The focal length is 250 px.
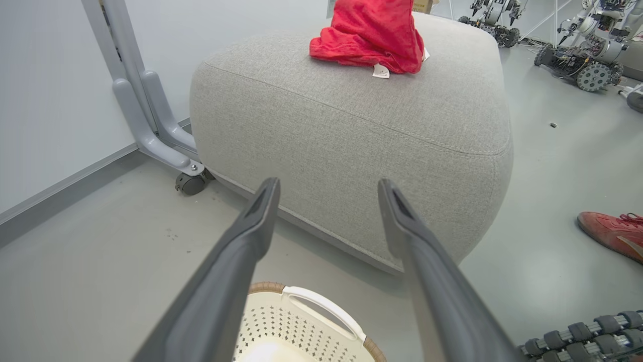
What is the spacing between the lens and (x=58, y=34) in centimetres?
41.0

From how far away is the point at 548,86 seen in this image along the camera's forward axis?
5.376 ft

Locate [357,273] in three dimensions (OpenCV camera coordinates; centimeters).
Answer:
(7.4, 20.7, 50.7)

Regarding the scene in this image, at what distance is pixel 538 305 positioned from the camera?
0.49m

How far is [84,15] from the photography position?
432 millimetres

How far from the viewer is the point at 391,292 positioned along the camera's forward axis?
1.596 feet

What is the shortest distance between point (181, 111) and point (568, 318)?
41.53 inches

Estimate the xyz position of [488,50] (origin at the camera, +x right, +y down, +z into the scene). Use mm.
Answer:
(460, -339, 663)

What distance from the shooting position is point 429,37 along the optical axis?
58.1 centimetres

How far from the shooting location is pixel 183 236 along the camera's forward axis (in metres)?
0.52

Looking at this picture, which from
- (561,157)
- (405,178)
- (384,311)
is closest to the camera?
(405,178)

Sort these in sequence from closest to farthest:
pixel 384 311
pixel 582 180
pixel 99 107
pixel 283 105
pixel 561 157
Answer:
pixel 283 105 < pixel 384 311 < pixel 99 107 < pixel 582 180 < pixel 561 157

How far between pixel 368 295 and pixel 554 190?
76.1 centimetres

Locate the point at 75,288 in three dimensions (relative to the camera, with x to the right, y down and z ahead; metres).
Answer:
(-0.445, 0.208, 0.416)

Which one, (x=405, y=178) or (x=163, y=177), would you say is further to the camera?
(x=163, y=177)

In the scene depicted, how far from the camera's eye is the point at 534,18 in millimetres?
2673

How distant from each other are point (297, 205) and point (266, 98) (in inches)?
7.22

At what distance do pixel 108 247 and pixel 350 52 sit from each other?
1.943 feet

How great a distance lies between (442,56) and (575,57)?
7.185 ft

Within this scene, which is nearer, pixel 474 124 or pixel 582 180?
pixel 474 124

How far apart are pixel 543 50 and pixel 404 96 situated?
253.5 centimetres

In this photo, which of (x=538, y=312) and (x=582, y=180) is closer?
(x=538, y=312)

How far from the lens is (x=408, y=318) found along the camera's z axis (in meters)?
0.45
